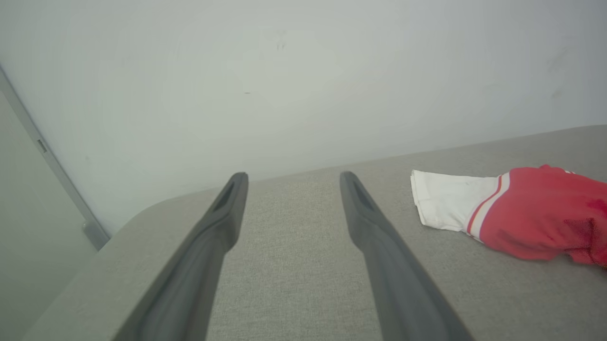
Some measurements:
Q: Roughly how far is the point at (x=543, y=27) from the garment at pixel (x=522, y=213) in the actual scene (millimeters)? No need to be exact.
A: The Euclidean distance from the point at (x=543, y=27) to the garment at pixel (x=522, y=213) measures 644mm.
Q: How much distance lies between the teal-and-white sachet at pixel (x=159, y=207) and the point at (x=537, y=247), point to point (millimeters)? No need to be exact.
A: I can't see the teal-and-white sachet here.
